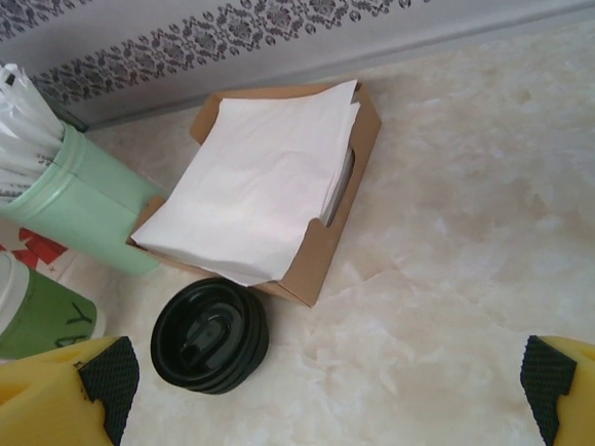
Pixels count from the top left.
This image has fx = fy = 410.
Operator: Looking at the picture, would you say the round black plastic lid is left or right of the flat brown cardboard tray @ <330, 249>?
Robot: left
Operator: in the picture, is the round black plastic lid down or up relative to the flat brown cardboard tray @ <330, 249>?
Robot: down
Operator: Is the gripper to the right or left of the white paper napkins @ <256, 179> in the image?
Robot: right
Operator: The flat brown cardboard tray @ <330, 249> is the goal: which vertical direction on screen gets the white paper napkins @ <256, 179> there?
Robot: down
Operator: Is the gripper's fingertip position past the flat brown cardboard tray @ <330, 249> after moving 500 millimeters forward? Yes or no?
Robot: yes
